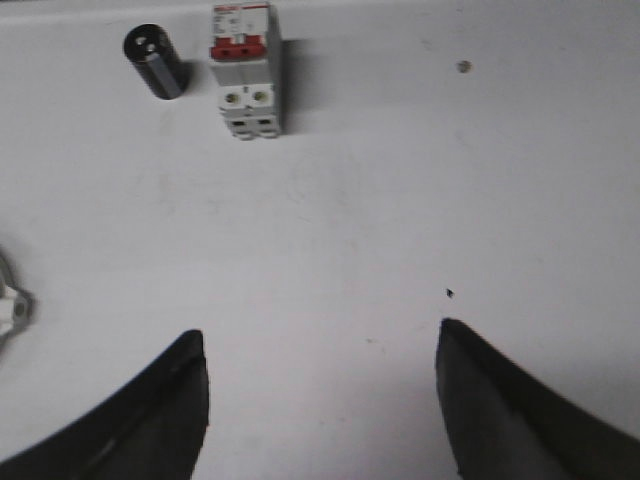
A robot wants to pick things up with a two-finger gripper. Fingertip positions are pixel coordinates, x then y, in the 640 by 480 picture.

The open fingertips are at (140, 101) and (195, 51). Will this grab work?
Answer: Yes

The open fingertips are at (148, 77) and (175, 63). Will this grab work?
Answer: No

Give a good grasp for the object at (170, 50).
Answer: [[129, 88], [194, 52]]

